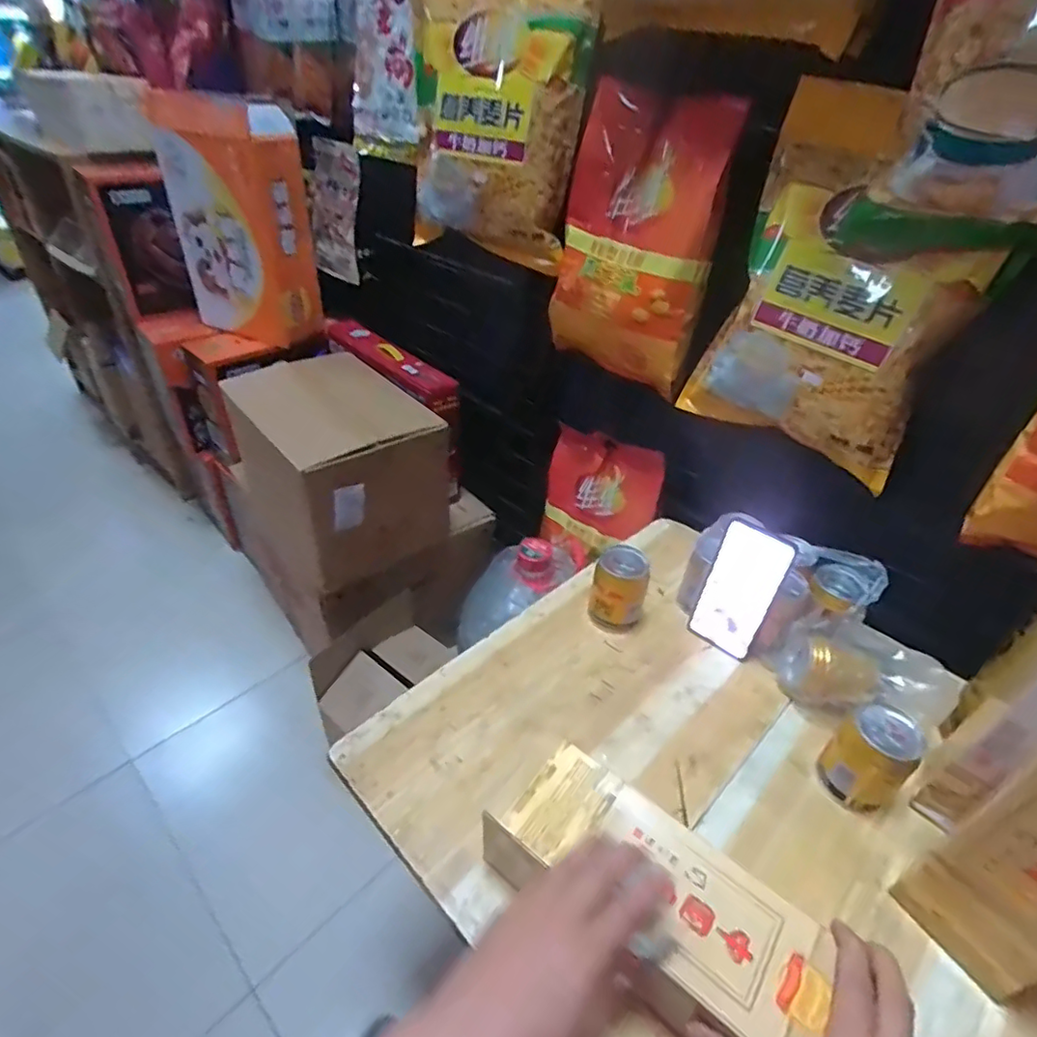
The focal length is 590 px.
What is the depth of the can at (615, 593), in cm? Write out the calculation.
Edge pixels: (628, 544), (610, 630)
True size parallel to the image plane: about 10.5 cm
Size in the image = sqrt((628 - 610)^2 + (630 - 544)^2) = 88 px
Depth = focal length * true size / size in the image = 590 * 10.5 / 88 = 70.4 cm
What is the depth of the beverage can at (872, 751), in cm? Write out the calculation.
Edge pixels: (908, 716), (840, 803)
True size parallel to the image plane: about 10.4 cm
Size in the image = sqrt((908 - 840)^2 + (803 - 716)^2) = 110 px
Depth = focal length * true size / size in the image = 590 * 10.4 / 110 = 55.8 cm
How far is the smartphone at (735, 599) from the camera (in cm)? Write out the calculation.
Edge pixels: (768, 532), (712, 645)
True size parallel to the image plane: about 14.5 cm
Size in the image = sqrt((768 - 712)^2 + (645 - 532)^2) = 126 px
Depth = focal length * true size / size in the image = 590 * 14.5 / 126 = 67.9 cm
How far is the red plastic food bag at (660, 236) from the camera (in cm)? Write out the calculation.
Edge pixels: (681, 96), (611, 373)
True size parallel to the image plane: about 39.3 cm
Size in the image = sqrt((681 - 611)^2 + (373 - 96)^2) = 286 px
Depth = focal length * true size / size in the image = 590 * 39.3 / 286 = 81.1 cm
